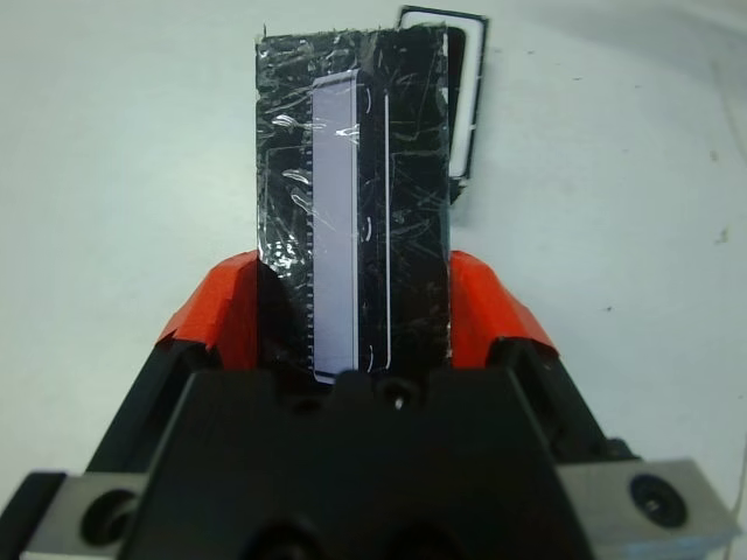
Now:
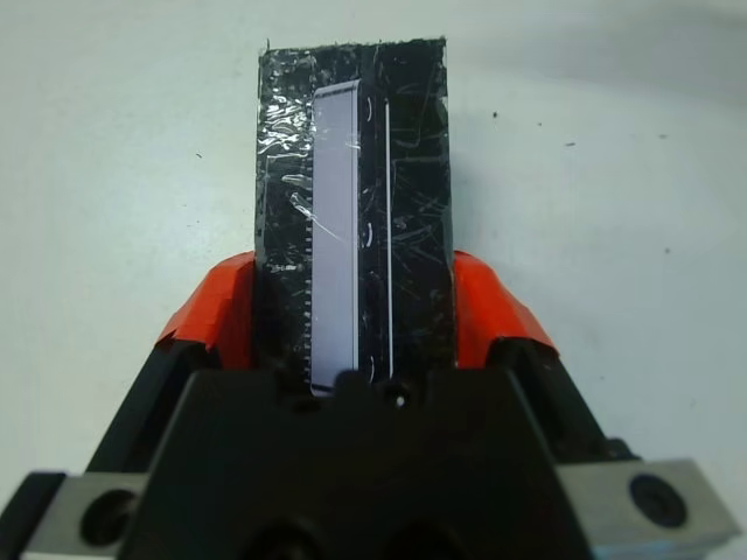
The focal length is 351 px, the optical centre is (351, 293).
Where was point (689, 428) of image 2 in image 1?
[640, 240]
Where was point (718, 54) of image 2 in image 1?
[714, 40]
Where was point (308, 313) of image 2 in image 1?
moved
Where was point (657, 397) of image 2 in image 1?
[623, 220]
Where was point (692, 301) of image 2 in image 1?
[658, 174]
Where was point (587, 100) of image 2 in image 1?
[615, 48]
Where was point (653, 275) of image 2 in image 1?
[635, 155]
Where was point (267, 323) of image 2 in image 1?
moved
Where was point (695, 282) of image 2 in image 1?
[662, 164]
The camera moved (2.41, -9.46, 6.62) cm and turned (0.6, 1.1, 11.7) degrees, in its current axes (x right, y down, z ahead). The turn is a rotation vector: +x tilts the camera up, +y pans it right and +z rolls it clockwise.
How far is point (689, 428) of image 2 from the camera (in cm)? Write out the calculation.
Match in image 1: (640, 240)
Lens distortion: too large to triangulate
Depth ≈ 10.8 cm
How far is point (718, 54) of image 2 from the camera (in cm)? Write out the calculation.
Match in image 1: (714, 40)
Lens distortion: too large to triangulate
Depth ≈ 15.0 cm
